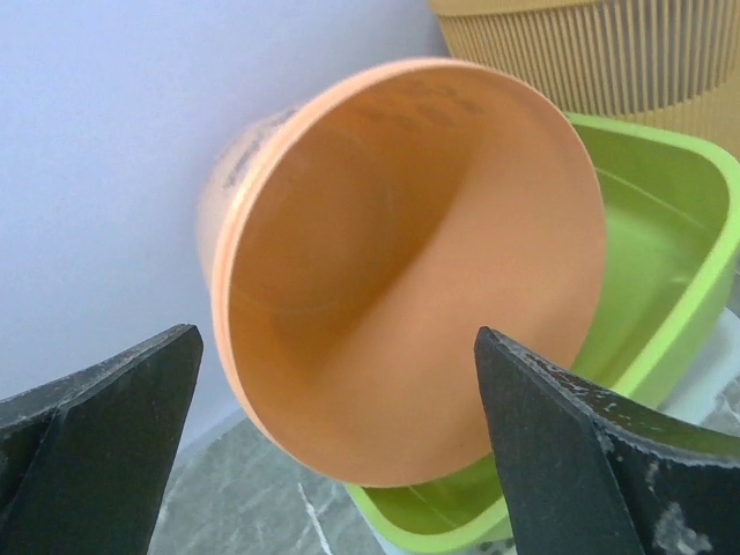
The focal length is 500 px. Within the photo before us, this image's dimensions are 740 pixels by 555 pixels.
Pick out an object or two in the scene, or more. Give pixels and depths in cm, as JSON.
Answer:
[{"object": "basin", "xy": [675, 232], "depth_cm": 31.5}]

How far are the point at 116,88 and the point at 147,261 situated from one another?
156 millimetres

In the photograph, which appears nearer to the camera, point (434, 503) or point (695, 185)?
point (695, 185)

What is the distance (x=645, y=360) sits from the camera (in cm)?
22.8

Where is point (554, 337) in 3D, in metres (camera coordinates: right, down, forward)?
(0.112, 0.036, 0.306)

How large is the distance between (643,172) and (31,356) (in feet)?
1.731

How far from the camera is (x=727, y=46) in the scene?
31.7cm

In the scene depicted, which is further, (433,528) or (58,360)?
(58,360)

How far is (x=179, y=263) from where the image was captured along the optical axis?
48.2cm

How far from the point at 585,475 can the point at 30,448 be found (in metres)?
0.087

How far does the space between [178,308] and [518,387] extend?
0.449 meters

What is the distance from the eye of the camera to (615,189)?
0.351m

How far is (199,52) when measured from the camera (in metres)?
0.406

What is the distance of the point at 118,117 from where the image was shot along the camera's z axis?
0.401 meters

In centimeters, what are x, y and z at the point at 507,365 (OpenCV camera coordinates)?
(3.3, 2.2, 12.3)

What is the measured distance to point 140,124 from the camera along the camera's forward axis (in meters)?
0.410

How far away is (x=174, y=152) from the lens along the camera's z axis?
433 mm

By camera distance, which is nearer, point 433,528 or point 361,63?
point 433,528
